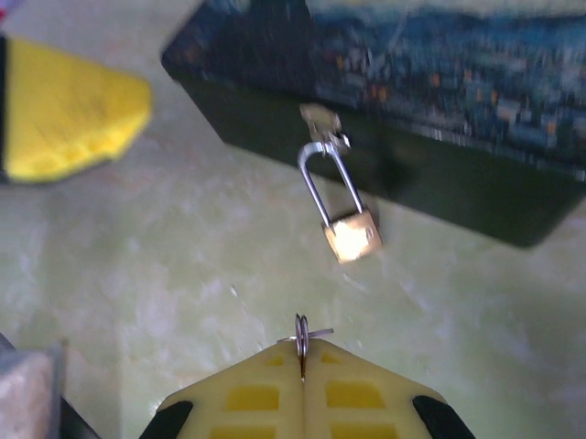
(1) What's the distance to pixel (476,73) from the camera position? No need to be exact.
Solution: Roughly 15 centimetres.
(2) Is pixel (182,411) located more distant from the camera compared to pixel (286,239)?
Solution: no
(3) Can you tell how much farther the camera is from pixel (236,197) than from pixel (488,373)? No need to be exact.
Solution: My estimate is 9 centimetres.
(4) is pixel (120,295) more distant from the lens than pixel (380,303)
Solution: yes
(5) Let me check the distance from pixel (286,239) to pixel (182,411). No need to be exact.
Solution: Around 18 centimetres.
